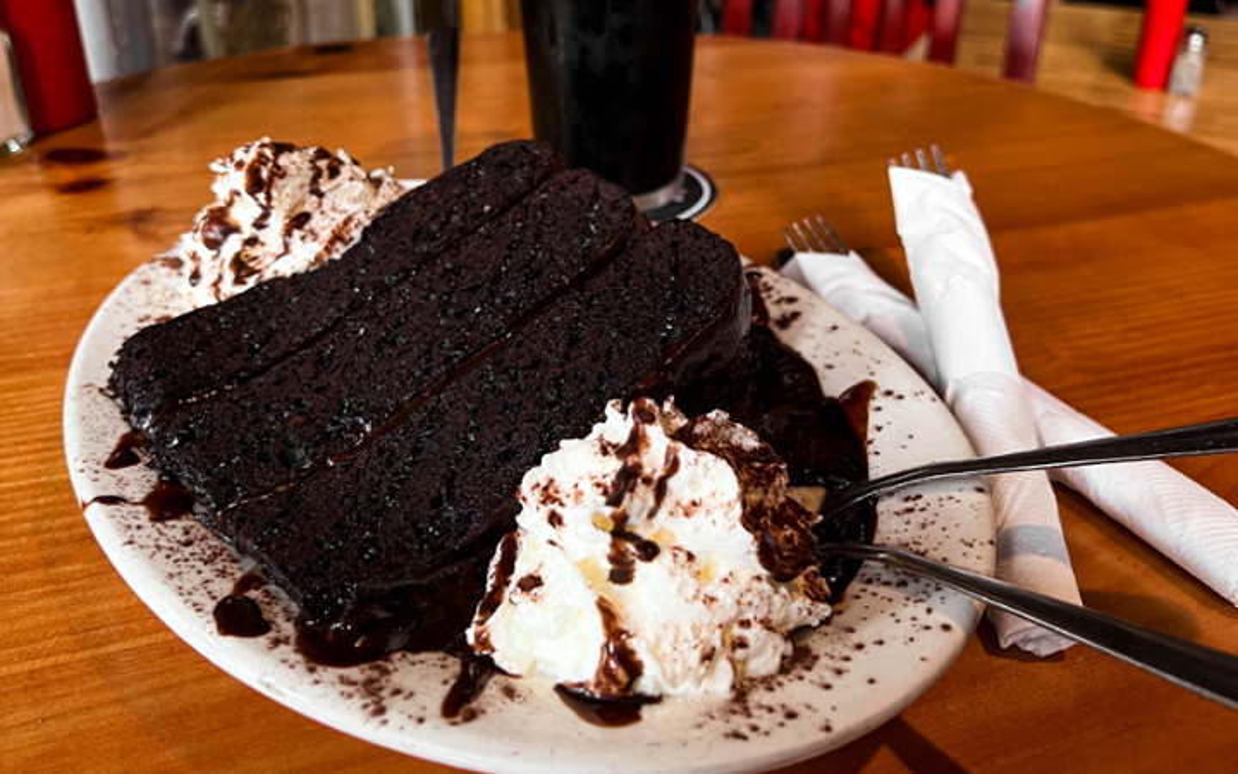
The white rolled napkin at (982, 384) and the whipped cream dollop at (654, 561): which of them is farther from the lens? The white rolled napkin is deeper.
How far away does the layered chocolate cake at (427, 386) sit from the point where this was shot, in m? Around 0.387 m.
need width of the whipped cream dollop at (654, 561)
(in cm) 7.8 cm
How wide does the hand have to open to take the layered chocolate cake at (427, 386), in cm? I'd estimate 8.7 cm.
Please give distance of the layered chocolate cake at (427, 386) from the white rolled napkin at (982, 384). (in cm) roughly 15.6 cm
